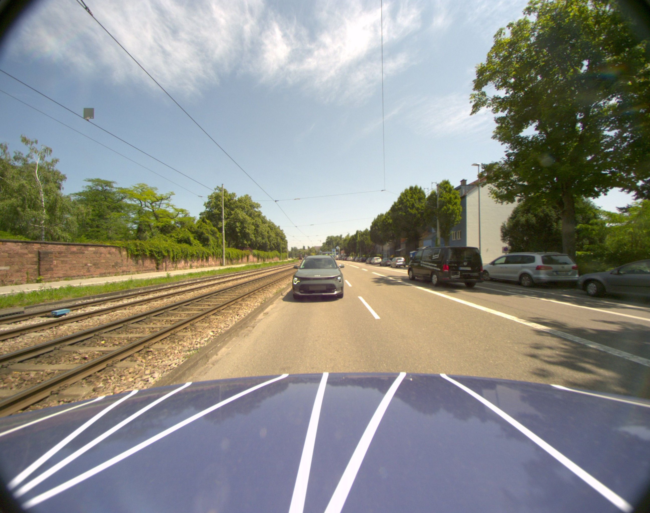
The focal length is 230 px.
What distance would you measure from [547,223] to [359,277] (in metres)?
14.3

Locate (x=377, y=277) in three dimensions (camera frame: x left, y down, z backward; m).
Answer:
(-3.61, 1.31, -16.21)

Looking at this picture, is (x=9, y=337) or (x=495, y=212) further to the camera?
(x=495, y=212)

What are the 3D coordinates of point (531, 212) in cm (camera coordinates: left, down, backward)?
(-1620, -367, -1802)

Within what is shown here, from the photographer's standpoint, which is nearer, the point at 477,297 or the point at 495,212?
the point at 477,297

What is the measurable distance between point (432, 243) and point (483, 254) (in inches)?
1015

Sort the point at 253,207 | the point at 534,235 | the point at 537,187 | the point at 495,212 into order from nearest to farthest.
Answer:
the point at 537,187, the point at 534,235, the point at 495,212, the point at 253,207

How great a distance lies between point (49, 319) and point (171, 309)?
2.91m

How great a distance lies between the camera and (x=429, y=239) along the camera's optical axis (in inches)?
1339

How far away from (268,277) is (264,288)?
21.8 feet

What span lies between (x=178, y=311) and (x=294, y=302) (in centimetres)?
358

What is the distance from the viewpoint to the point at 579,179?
10.5m

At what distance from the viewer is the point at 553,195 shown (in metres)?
12.2

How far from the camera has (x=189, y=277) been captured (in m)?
15.2

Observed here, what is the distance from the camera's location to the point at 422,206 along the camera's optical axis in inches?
1464

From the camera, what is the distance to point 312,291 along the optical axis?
7457 millimetres

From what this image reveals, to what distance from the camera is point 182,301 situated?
8871 millimetres

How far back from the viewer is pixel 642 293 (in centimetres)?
707

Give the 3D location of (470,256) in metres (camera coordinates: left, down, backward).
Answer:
(-6.29, -0.11, -9.99)

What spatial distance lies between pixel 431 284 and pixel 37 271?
2022cm

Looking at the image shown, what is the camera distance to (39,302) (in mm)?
7141

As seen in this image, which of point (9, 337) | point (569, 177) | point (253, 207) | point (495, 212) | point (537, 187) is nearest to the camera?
point (9, 337)

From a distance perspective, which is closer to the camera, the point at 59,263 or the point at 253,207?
the point at 59,263
